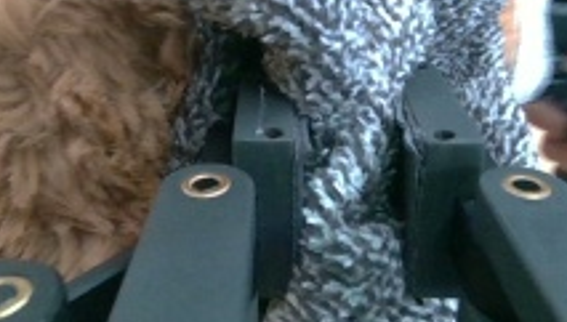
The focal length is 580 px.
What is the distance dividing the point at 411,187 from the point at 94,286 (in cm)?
4.4

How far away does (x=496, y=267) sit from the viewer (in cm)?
6.9

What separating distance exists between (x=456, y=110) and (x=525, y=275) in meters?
0.03

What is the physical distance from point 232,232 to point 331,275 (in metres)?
0.02

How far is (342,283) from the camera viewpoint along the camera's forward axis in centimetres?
8.6

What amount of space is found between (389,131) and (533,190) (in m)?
0.02

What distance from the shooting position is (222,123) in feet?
0.33

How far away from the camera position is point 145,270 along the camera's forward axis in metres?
0.06

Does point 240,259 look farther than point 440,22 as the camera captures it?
No

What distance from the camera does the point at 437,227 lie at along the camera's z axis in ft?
0.27

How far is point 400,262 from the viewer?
0.09 metres

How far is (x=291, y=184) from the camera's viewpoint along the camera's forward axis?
8.3 centimetres

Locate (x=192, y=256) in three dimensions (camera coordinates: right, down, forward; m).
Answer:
(-0.010, 0.010, 0.065)

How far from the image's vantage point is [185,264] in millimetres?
64

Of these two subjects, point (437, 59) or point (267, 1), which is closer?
point (267, 1)

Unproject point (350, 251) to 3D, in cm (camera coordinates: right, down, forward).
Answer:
(1.0, 1.3, 8.5)

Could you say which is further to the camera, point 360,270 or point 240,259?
point 360,270

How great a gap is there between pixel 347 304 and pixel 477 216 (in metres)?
0.02

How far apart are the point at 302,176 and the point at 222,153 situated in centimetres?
1.4

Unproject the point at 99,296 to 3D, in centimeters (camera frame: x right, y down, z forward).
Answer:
(-2.3, 1.7, 7.3)

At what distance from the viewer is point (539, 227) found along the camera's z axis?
6.7 cm
